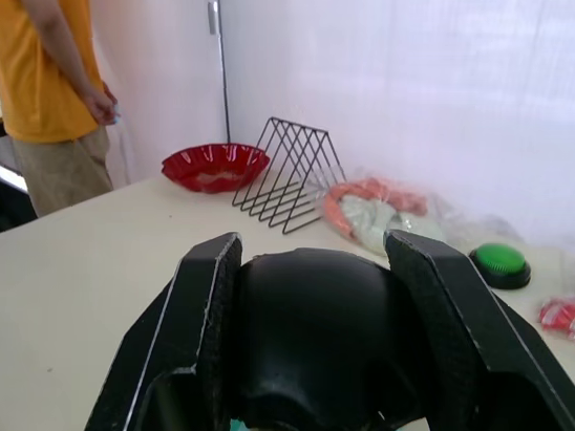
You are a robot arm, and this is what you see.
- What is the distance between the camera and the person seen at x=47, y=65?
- Roughly 1017 mm from the viewpoint.
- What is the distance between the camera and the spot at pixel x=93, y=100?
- Roughly 1107 mm from the viewpoint.
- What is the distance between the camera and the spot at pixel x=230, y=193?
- Roughly 849 mm from the viewpoint.
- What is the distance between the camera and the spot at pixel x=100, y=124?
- Roughly 1152 mm from the viewpoint.
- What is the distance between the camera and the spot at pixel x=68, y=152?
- Roughly 1088 mm from the viewpoint.
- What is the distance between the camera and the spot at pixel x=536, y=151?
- Roughly 700 mm from the viewpoint.
